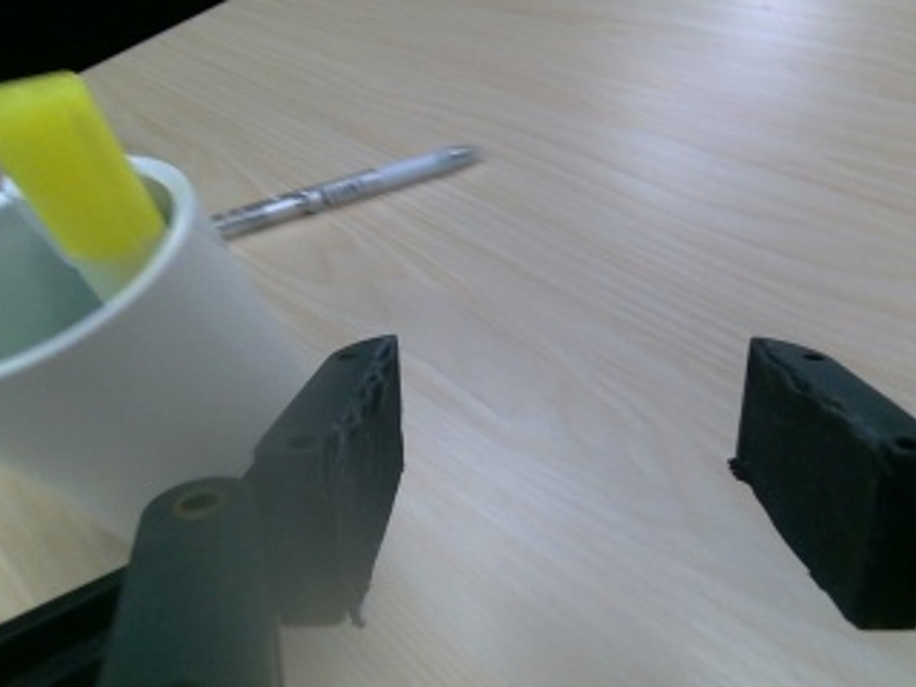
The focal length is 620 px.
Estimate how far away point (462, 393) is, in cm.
22.9
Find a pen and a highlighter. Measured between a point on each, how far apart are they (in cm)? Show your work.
Pen: at (382, 178), depth ≈ 31.1 cm
Highlighter: at (35, 118), depth ≈ 13.4 cm
Offset across the image ≈ 5.0 cm
Depth offset = 31.1 - 13.4 = 17.7 cm
Total distance = √(offset across the image² + depth offset²) = √(5.0² + 17.7²) = 18.4 cm
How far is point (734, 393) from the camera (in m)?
0.212
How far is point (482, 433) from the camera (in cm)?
21.6
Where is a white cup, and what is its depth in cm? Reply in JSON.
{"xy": [118, 393], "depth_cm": 14.8}
